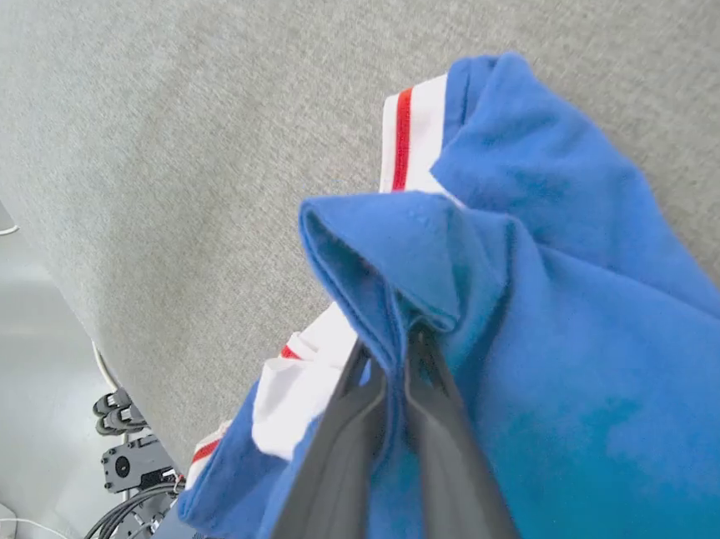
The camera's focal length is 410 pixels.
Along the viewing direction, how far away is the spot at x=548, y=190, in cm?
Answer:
Roughly 10.1cm from the viewpoint.
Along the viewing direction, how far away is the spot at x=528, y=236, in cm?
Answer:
Roughly 9.9cm from the viewpoint.
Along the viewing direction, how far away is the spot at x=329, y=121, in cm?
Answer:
Roughly 16.4cm from the viewpoint.
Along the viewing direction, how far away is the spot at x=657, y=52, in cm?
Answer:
Roughly 10.6cm from the viewpoint.
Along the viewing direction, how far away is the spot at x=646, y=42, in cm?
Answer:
Roughly 10.8cm from the viewpoint.
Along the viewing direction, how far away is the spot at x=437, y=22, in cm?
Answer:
Roughly 14.6cm from the viewpoint.
